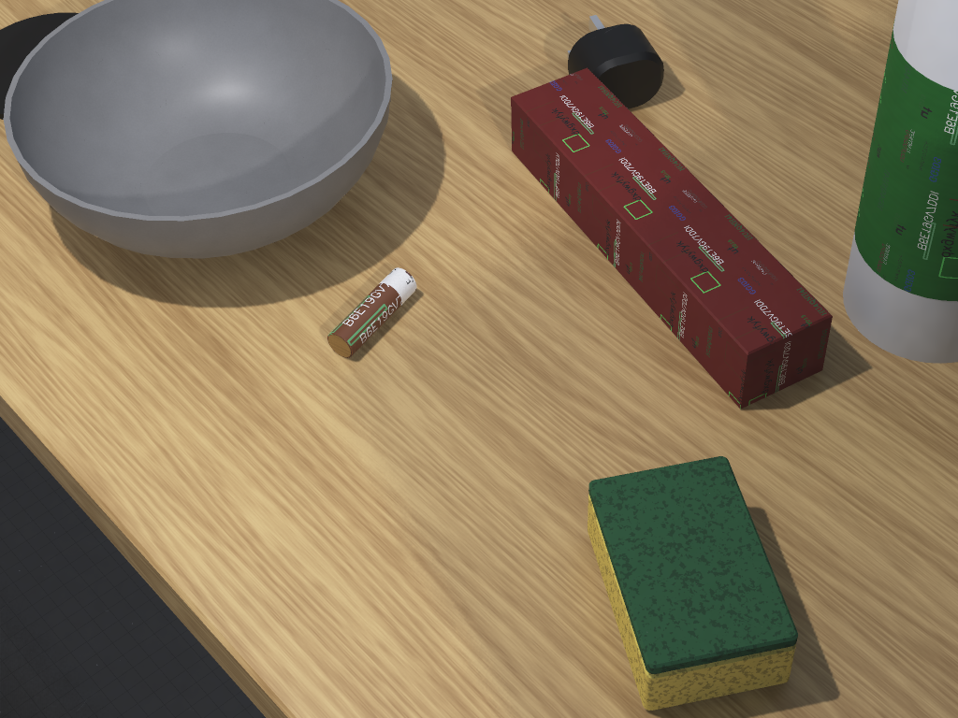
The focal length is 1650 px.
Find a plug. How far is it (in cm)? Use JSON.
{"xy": [619, 61], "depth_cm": 83.2}
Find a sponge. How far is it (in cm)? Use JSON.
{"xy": [689, 583], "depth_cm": 62.2}
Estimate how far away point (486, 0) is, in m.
0.927
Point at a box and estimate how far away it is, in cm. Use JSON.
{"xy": [670, 238], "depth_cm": 74.2}
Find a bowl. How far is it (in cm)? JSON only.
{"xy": [199, 120], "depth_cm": 85.6}
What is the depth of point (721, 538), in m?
0.636
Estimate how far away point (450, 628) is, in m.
0.651
